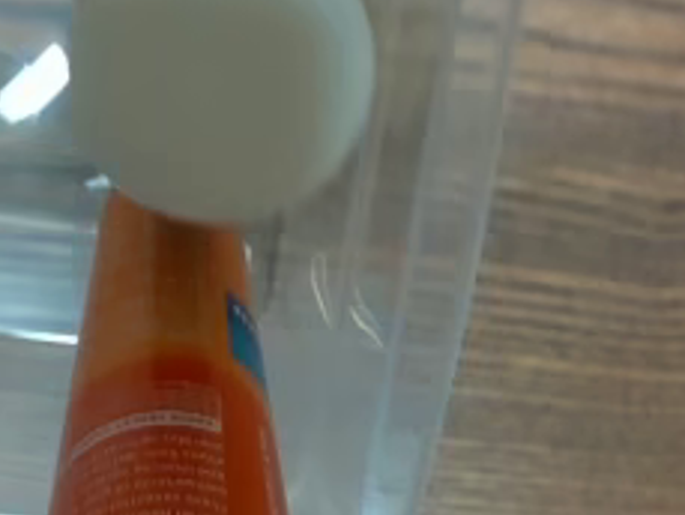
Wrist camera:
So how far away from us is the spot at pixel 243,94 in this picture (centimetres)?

I'd estimate 9.0cm.

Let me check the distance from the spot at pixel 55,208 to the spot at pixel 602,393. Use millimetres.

I get 132mm.

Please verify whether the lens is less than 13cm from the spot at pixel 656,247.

nope

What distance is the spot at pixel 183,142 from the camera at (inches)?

That's 3.6in.

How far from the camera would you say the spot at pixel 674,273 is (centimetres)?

The depth is 22.9cm.

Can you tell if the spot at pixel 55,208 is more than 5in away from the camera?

yep

